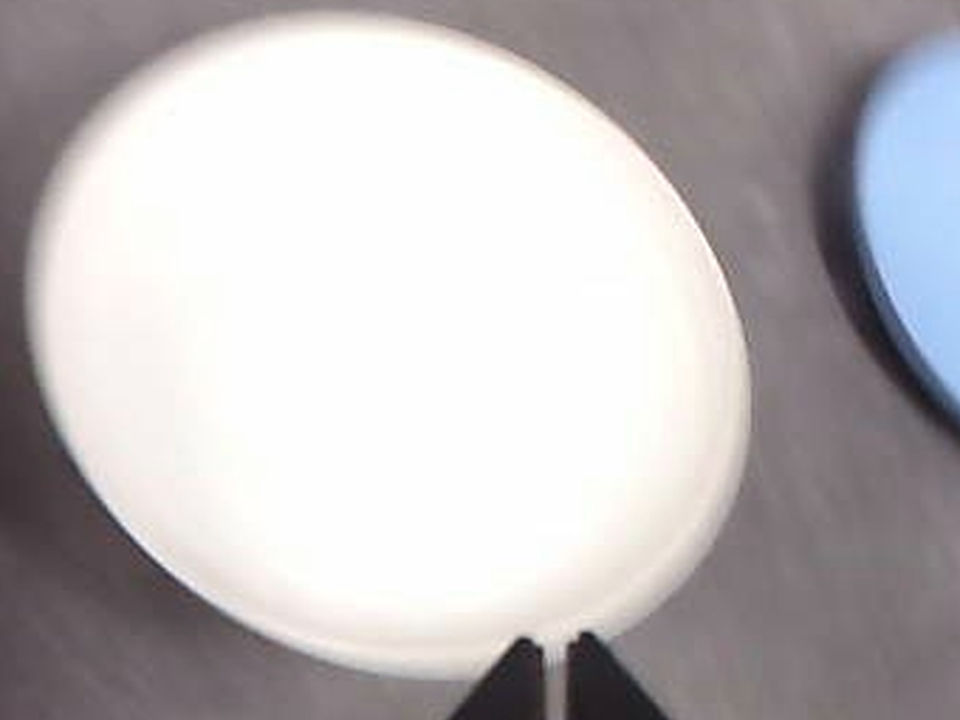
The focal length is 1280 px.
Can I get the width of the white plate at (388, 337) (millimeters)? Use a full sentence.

The white plate at (388, 337) is roughly 208 mm across.

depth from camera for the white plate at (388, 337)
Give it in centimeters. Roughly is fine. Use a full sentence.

The range from the camera to the white plate at (388, 337) is 38 cm.

